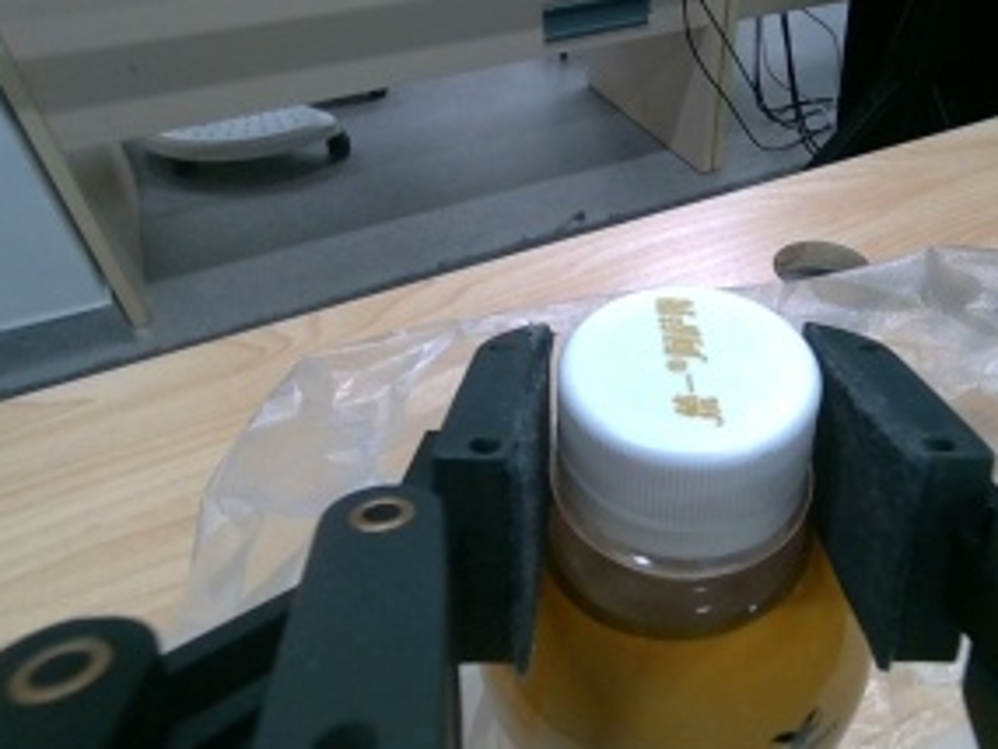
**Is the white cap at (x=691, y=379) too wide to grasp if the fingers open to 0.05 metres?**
No

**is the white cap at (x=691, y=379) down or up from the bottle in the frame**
Up

